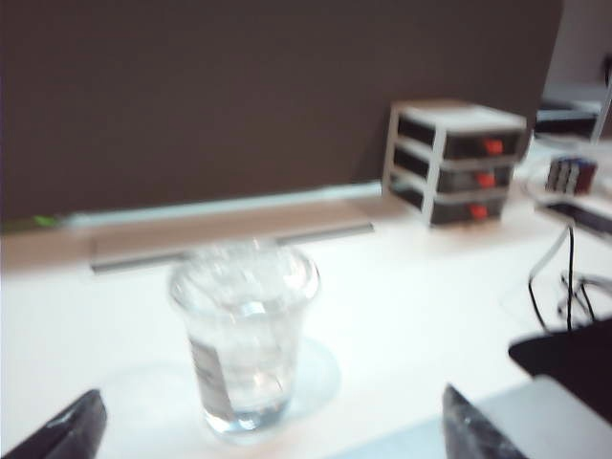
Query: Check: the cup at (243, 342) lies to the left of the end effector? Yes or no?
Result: Yes.
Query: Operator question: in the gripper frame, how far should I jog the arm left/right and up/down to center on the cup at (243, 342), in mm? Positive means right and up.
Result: (-33, -100)
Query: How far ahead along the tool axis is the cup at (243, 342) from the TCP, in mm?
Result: 124
